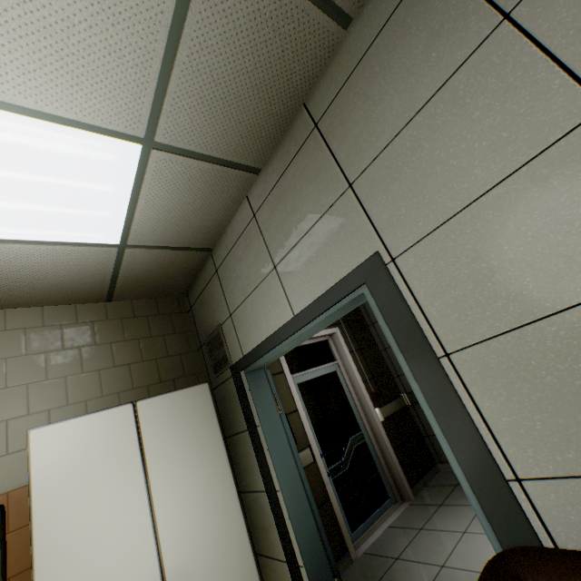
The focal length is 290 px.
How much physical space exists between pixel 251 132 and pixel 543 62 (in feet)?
4.75

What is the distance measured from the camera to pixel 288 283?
6.68 feet

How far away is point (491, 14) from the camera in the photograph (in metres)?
1.07

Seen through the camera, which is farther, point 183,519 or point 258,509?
point 258,509

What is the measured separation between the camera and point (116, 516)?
1845mm

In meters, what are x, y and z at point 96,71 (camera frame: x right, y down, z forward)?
(-0.88, -0.99, 1.31)

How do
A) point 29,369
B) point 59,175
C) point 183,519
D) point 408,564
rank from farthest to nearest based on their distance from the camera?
point 408,564 > point 29,369 > point 183,519 > point 59,175

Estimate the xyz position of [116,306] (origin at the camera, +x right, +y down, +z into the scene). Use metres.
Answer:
(-1.85, 0.17, 3.09)

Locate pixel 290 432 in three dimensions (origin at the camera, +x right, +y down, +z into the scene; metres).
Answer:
(0.00, 1.26, 2.58)

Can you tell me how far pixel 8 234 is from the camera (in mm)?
1896

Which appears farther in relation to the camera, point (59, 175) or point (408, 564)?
point (408, 564)

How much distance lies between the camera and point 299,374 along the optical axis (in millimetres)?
4094

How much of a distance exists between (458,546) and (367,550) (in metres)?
1.01

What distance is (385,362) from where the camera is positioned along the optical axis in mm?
5078

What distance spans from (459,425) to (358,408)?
3.40 meters

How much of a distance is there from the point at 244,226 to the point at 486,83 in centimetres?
176

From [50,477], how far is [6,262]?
1.49m

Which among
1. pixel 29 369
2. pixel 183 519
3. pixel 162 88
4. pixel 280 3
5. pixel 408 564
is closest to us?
pixel 280 3

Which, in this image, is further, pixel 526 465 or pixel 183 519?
pixel 183 519

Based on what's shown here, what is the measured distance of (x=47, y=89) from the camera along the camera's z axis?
131 centimetres

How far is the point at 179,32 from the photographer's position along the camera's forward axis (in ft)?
4.29

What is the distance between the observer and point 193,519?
205cm

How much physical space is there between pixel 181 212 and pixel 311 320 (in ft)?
4.41
